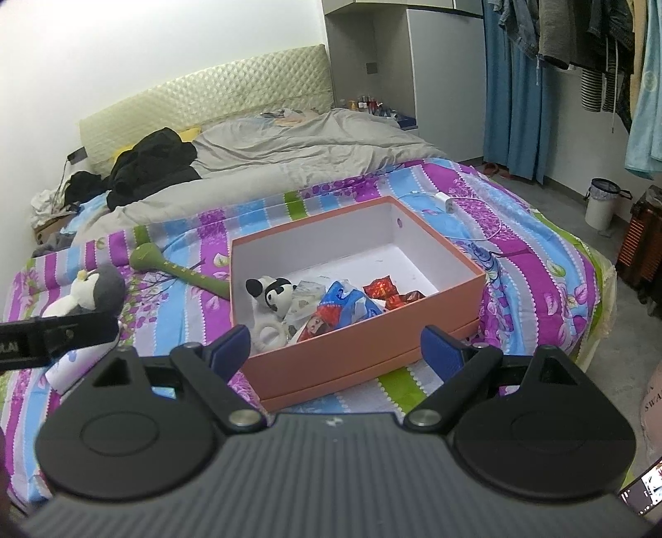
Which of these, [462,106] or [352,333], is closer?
[352,333]

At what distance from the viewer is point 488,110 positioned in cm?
211.4

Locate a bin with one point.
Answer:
(602, 203)

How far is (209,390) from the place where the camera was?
0.208ft

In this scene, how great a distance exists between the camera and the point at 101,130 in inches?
60.53

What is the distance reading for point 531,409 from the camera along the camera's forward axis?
5.1 centimetres

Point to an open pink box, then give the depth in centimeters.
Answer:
(356, 364), 39.1 centimeters

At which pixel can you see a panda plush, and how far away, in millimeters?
[271,292], 525 millimeters

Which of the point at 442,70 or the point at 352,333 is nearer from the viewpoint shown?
the point at 352,333

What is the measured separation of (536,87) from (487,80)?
1.580 feet

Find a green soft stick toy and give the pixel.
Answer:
(174, 271)

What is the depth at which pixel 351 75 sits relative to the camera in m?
2.059

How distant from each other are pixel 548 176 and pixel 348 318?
2.400 meters

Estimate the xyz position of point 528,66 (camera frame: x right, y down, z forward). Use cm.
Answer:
(137.7, -135.5, 157.1)

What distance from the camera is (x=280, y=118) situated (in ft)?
4.549

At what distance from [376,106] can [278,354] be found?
214.5cm

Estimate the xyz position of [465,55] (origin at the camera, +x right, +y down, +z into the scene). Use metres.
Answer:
(0.964, -1.497, 1.803)

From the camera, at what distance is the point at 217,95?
1.781 m

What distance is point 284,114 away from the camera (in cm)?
143.4

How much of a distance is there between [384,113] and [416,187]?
1345mm

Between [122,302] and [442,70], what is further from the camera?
[442,70]
